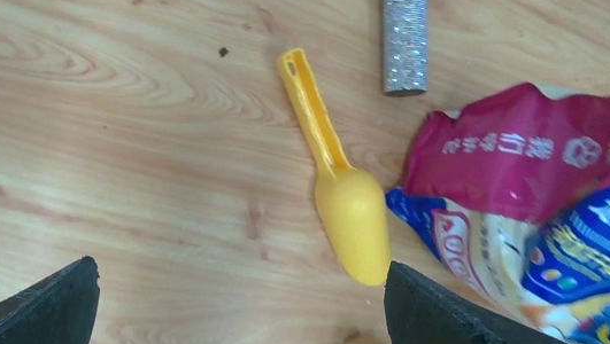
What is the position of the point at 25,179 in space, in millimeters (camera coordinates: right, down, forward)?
(-218, 5, 364)

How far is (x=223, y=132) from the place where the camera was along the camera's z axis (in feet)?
1.425

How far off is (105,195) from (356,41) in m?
0.276

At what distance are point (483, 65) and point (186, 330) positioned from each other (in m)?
0.406

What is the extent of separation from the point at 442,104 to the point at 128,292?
14.13 inches

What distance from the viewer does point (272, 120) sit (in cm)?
45.4

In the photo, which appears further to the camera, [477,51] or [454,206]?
[477,51]

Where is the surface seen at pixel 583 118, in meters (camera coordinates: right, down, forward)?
(0.194, -0.037, 0.380)

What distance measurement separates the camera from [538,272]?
36.9 cm

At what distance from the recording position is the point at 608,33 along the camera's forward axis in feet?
2.088

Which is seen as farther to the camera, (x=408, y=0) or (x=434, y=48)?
(x=434, y=48)

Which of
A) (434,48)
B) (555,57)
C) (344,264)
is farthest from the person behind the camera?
(555,57)

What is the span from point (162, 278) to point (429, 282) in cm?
31.9

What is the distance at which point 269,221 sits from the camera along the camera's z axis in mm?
445

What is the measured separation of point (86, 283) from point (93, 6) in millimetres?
334

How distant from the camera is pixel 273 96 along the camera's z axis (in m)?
0.456

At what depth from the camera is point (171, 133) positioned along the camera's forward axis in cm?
41.5

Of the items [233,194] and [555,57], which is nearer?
[233,194]

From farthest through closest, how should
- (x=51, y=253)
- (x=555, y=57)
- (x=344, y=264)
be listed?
(x=555, y=57)
(x=344, y=264)
(x=51, y=253)

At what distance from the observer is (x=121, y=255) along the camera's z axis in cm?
39.0

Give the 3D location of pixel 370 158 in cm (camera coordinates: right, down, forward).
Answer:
(6.1, -1.2, 49.3)

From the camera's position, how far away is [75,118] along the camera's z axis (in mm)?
384

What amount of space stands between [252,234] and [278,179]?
2.19 inches
